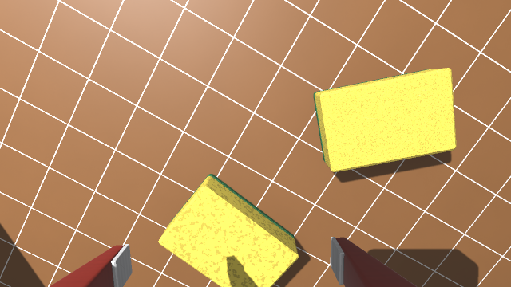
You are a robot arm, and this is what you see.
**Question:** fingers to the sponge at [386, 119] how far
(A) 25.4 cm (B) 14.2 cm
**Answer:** B

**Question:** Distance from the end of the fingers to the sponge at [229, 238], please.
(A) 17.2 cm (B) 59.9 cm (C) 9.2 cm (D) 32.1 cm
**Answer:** C

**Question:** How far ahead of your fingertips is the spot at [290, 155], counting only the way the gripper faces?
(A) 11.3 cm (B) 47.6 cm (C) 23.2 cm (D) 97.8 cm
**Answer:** A

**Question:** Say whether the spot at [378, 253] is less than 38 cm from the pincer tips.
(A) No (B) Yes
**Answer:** B

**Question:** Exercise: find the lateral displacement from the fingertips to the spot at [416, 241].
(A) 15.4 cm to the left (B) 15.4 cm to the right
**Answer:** B

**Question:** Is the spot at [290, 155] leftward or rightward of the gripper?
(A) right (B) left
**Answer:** A

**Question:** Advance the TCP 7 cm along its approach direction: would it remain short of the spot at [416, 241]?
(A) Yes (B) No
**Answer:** A

